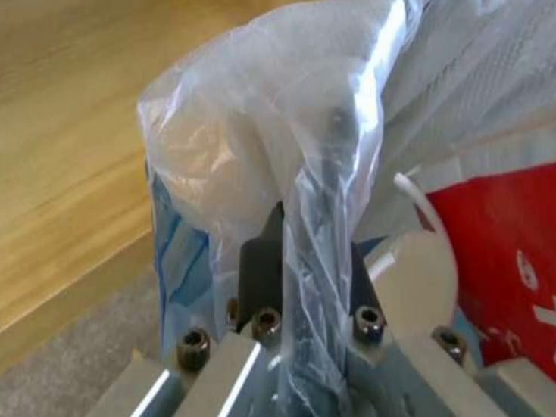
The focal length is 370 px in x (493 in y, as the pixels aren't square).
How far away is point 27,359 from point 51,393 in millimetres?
31

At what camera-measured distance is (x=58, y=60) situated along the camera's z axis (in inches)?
12.79

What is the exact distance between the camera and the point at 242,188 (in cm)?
13.7

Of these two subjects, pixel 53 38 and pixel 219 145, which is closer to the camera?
pixel 219 145

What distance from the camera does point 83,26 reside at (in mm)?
347

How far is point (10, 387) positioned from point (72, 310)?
7.3 centimetres

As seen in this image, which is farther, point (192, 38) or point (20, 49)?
point (192, 38)

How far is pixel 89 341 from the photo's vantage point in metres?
0.337

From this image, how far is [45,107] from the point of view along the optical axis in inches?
12.02

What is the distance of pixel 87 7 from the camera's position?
1.169 ft

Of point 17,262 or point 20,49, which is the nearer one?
point 17,262

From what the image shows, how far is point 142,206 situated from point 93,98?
3.52 inches

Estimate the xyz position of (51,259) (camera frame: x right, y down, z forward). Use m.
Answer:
(-0.173, 0.029, 0.268)

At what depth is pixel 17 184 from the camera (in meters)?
0.276

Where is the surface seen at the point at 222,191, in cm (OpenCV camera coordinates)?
(-2.1, -0.5, 13.8)

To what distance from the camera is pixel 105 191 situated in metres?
0.301

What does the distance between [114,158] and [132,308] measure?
115 millimetres
